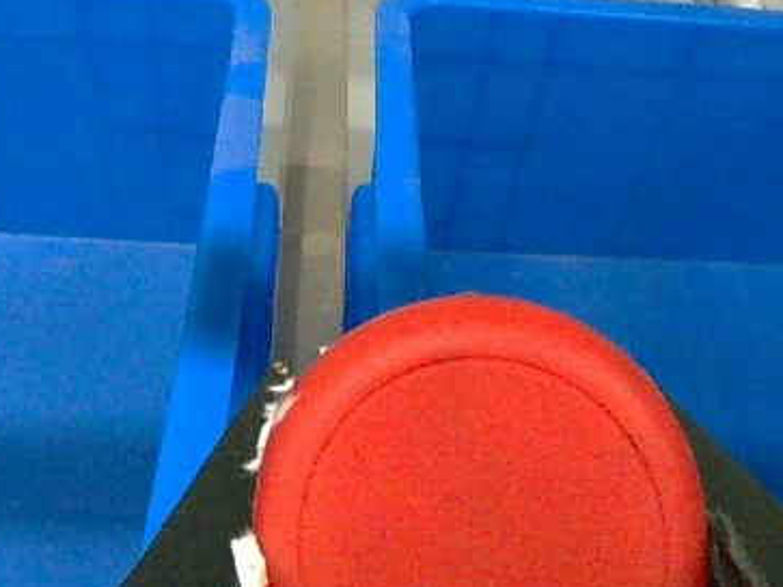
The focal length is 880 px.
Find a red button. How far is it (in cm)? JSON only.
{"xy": [479, 514], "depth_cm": 6.7}
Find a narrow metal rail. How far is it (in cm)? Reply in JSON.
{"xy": [316, 80], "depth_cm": 57.3}
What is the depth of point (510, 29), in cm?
38.4
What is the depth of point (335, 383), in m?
0.070
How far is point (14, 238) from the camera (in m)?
0.460
